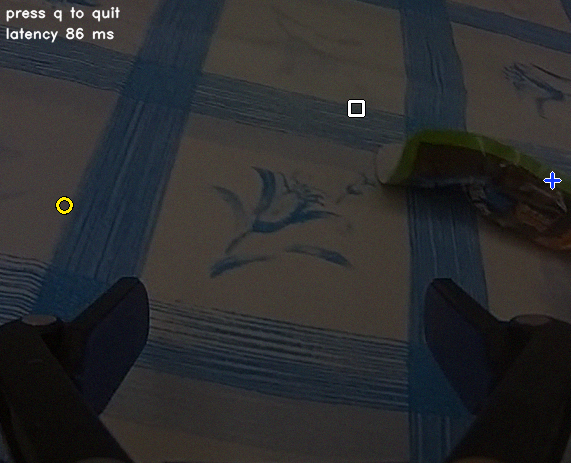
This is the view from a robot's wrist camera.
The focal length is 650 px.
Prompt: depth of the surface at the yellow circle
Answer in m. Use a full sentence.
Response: The estimated depth of the surface at the yellow circle from the camera is 0.204 metres.

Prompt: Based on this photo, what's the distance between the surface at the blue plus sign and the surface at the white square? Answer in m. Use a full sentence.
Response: A straight line from the surface at the blue plus sign to the surface at the white square would be 0.087 metres long.

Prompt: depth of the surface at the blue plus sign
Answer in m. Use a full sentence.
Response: The estimated depth of the surface at the blue plus sign from the camera is 0.218 metres.

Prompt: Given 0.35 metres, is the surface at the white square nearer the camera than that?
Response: Yes.

